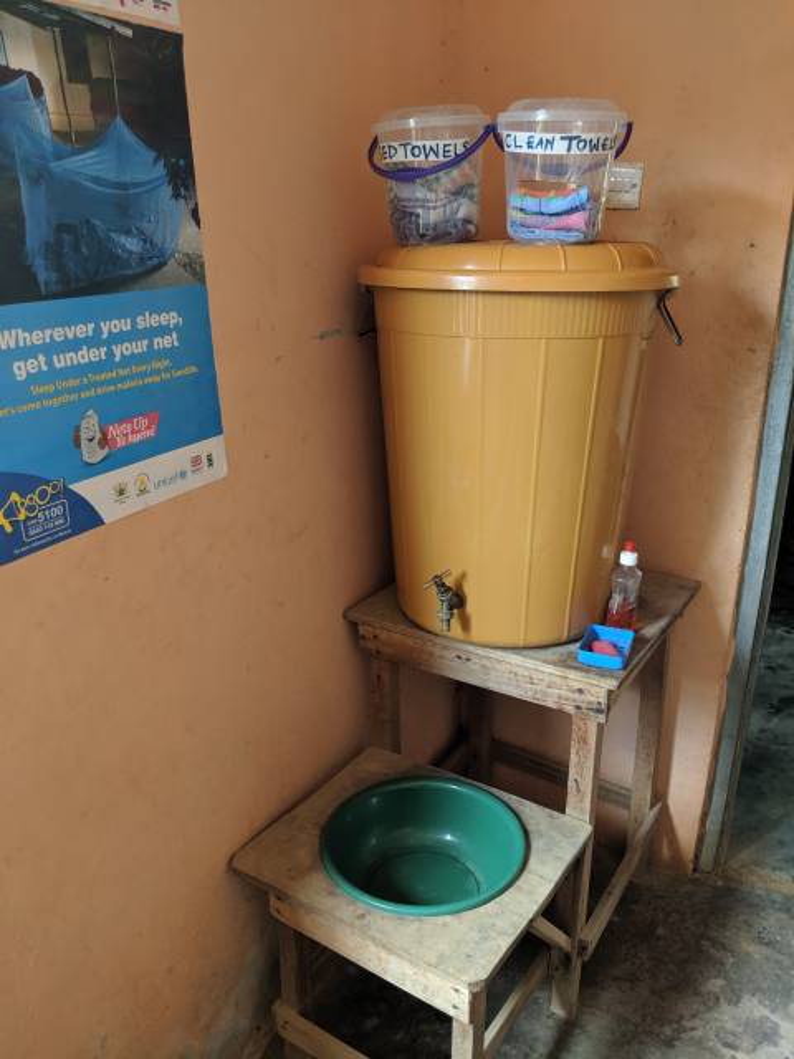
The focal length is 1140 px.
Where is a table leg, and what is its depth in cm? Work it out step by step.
Position in the image: (584, 866)
Endpoints: (568, 1018), (588, 717)
Size in pixels = √((588 − 568)² + (1018 − 717)²) = 302 px
True size ≈ 51.1 cm
Distance from the camera = focal length × true size / size in pixels = 1140 × 51.1 / 302 = 192.9 cm
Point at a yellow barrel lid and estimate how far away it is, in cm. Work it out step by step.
Position in the image: (521, 267)
Endpoints: (359, 270), (677, 277)
Size in pixels = √((677 − 359)² + (277 − 270)²) = 318 px
True size ≈ 46.8 cm
Distance from the camera = focal length × true size / size in pixels = 1140 × 46.8 / 318 = 167.8 cm
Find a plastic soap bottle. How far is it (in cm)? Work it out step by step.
Position in the image: (626, 589)
Endpoints: (619, 627), (631, 541)
Size in pixels = √((631 − 619)² + (627 − 541)²) = 87 px
True size ≈ 15.0 cm
Distance from the camera = focal length × true size / size in pixels = 1140 × 15.0 / 87 = 196.6 cm
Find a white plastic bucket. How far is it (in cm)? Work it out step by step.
Position in the image: (559, 166)
Endpoints: (541, 242), (574, 100)
Size in pixels = √((574 − 541)² + (242 − 100)²) = 146 px
True size ≈ 22.1 cm
Distance from the camera = focal length × true size / size in pixels = 1140 × 22.1 / 146 = 172.6 cm
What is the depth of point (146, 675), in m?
1.659
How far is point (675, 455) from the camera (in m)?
2.136
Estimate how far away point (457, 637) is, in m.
1.938
